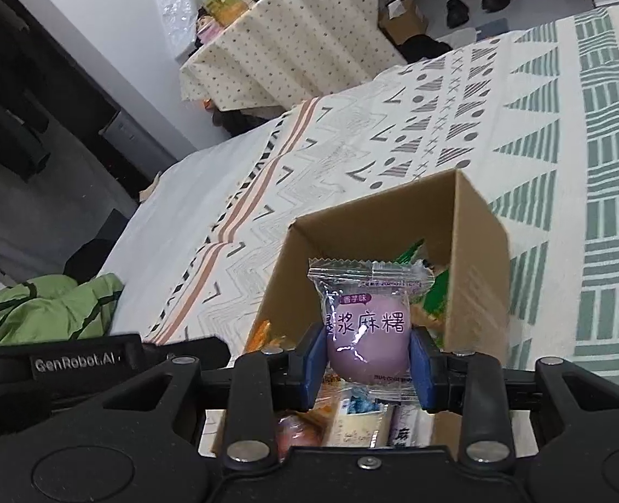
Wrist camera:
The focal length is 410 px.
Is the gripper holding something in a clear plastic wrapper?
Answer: Yes, the gripper is holding a snack in a clear plastic wrapper.
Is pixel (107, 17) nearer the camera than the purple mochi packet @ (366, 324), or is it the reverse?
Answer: the purple mochi packet @ (366, 324)
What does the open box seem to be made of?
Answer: The open box seems to be made of brown cardboard.
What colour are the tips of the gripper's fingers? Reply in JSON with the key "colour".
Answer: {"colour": "blue"}
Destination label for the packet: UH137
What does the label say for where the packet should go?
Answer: The label says the packet should go to UH137.
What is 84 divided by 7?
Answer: It's 12.
